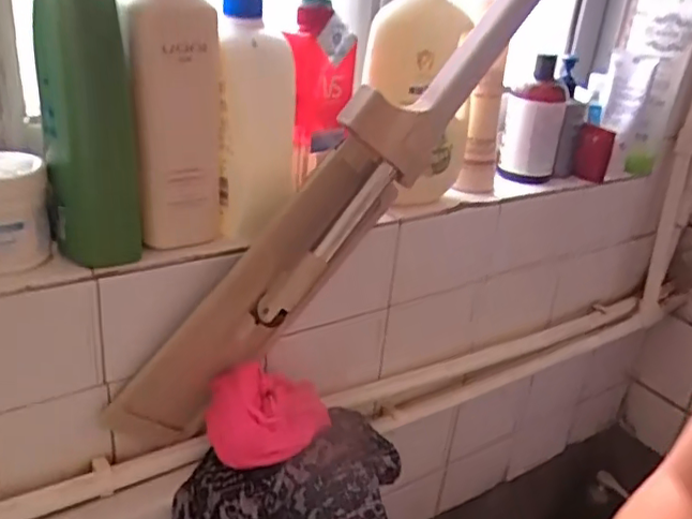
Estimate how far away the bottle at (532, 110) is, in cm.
79.1
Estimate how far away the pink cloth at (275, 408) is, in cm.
58.6
